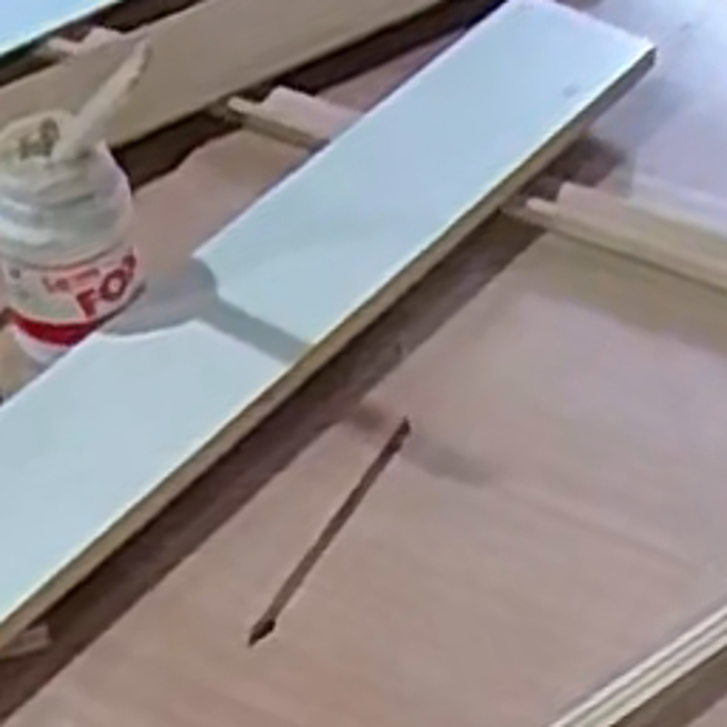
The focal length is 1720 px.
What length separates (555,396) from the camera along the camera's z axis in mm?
978

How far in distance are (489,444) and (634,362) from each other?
0.333ft

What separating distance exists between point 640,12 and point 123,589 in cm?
59.1

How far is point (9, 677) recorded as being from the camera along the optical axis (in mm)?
835

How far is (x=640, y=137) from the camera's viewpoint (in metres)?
1.120

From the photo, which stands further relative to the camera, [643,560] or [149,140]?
[149,140]

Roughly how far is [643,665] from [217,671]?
207 mm

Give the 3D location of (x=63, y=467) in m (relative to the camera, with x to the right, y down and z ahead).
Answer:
(-0.156, 0.054, 0.892)

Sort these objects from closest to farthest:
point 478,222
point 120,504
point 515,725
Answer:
point 515,725
point 120,504
point 478,222

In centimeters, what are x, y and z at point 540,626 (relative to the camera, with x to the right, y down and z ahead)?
(8.9, 13.1, 85.4)

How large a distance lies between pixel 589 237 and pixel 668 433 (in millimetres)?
152

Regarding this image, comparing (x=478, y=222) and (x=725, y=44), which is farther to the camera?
(x=725, y=44)

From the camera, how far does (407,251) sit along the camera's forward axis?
1.011m

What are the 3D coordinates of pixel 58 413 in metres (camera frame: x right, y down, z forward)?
(-0.163, 0.027, 0.917)

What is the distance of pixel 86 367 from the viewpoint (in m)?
0.941

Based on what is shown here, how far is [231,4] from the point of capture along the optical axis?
3.942ft

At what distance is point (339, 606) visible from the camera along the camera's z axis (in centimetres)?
87.0

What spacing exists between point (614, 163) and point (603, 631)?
1.155ft

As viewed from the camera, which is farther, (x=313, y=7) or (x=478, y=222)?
(x=313, y=7)

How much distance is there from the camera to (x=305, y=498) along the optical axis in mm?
916

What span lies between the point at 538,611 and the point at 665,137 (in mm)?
391

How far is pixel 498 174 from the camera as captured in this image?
1.061 m

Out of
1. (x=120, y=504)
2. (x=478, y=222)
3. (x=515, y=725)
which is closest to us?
(x=515, y=725)
